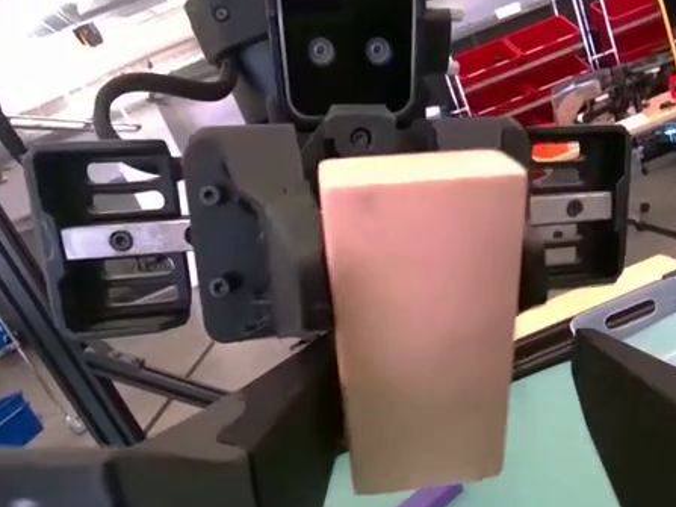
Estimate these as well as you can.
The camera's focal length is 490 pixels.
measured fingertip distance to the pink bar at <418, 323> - 2.7 cm
